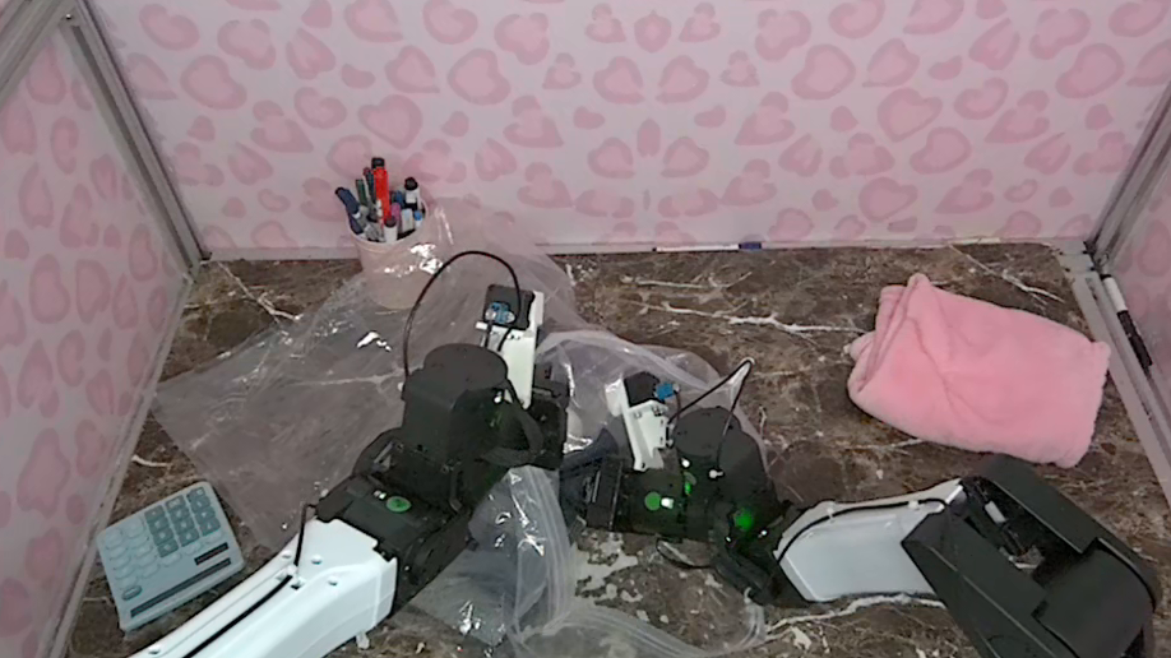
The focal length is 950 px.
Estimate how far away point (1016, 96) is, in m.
1.105
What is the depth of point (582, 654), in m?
0.901
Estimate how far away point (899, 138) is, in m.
1.147
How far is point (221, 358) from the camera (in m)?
1.103
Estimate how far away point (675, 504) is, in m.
0.822
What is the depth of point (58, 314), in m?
0.998
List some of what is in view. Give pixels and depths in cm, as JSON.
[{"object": "pink fluffy blanket", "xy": [956, 370], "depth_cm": 106.2}, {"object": "pink pen cup", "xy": [397, 272], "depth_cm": 109.3}]
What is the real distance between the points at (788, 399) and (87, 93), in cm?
84.6
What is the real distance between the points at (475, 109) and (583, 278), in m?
0.250
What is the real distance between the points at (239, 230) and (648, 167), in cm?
54.4
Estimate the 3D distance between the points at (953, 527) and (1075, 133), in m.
0.778
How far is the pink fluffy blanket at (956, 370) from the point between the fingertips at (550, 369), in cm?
49.2
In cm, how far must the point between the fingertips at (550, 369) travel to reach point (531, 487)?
10.6
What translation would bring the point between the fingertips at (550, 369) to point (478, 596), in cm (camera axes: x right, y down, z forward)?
-6.9, 21.3, 4.6
